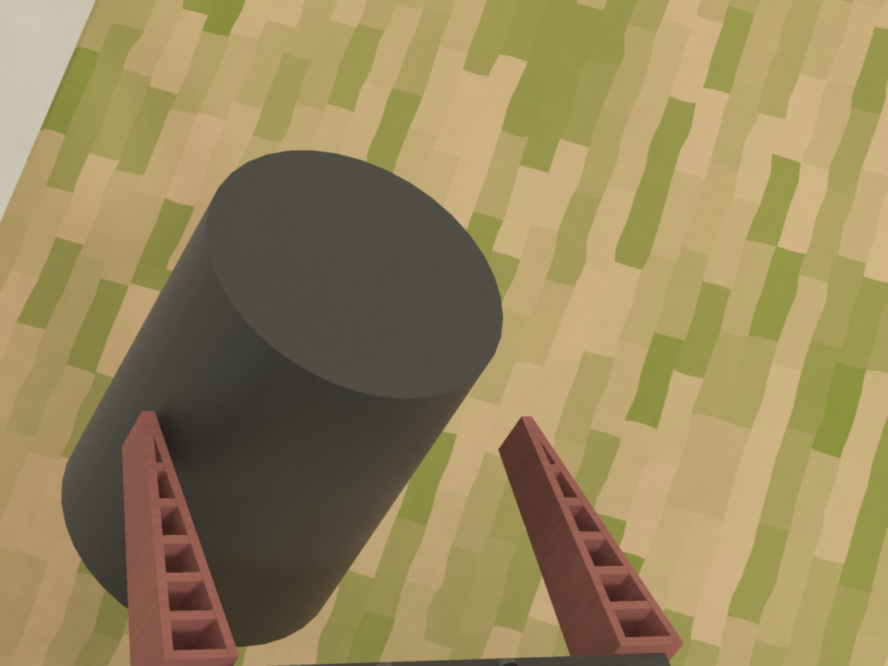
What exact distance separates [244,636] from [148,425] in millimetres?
72

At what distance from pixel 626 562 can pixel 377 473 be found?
0.075m

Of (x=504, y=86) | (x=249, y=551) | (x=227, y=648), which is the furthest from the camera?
(x=504, y=86)

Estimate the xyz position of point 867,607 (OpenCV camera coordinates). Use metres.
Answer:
(0.119, 0.077, 0.877)

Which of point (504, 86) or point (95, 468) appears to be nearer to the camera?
point (95, 468)

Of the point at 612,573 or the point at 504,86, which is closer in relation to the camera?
the point at 612,573

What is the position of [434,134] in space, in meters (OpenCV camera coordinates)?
(-0.003, -0.060, 0.944)

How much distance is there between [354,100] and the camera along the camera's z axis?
3.116ft

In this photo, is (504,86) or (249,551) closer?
(249,551)

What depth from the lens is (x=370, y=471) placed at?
74.9 centimetres

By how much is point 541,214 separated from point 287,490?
0.686ft

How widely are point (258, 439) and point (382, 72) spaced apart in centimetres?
24.1

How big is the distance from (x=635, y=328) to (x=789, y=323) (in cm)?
4.5

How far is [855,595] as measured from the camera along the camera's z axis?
0.879m

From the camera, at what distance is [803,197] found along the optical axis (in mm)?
933

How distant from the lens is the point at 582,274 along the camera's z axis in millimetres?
923

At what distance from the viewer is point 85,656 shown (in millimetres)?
873

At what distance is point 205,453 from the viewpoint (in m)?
0.748

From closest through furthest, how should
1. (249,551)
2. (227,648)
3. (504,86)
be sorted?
(227,648), (249,551), (504,86)

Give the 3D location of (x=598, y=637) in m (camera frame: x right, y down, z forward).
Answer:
(0.038, 0.075, 0.773)

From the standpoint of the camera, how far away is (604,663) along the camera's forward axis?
0.763 meters

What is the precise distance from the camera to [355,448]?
0.738 m
